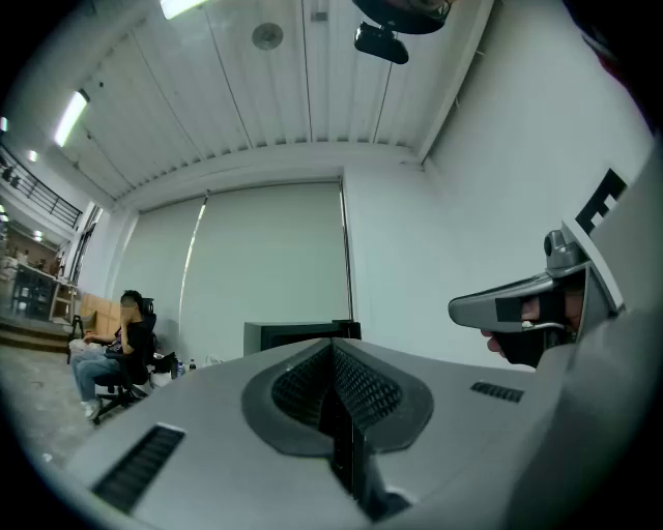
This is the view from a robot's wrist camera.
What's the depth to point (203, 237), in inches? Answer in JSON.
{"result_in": 67.5}
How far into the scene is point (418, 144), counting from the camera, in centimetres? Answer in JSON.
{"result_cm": 186.6}
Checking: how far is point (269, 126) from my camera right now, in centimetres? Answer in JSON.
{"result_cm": 161.4}
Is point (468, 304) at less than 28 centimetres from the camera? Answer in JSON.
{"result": true}
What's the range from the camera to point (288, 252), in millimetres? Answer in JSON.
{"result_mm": 1701}
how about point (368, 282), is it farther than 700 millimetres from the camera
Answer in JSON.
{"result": true}
